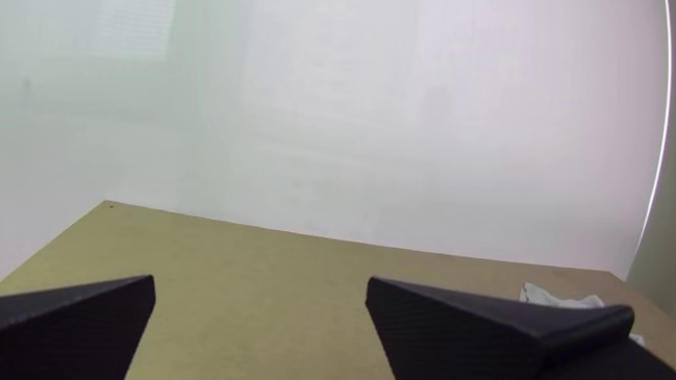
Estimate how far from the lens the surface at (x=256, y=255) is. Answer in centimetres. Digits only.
46.3
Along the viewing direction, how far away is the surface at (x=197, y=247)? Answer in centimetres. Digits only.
43.9
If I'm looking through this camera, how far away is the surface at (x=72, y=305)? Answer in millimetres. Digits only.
53
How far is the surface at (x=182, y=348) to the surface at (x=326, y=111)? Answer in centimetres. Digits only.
40.4
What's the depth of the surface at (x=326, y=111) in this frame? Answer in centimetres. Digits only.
55.3
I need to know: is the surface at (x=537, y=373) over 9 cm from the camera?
no
